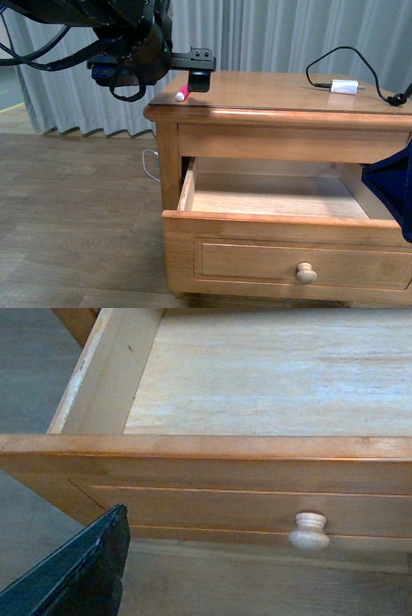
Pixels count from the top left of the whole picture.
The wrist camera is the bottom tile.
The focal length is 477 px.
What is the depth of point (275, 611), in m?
0.580
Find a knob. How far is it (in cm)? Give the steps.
Pixel: (309, 530)
Edges: (309, 512), (309, 549)
Size in the image = 549 - 512 = 37 px
Physical size ≈ 2.2 cm
Depth = focal length × physical size / size in the image = 477 × 2.2 / 37 = 28.4 cm
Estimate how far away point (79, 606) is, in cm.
7.8
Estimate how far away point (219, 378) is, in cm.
41.0
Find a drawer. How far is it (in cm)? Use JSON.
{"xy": [347, 459], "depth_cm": 23.0}
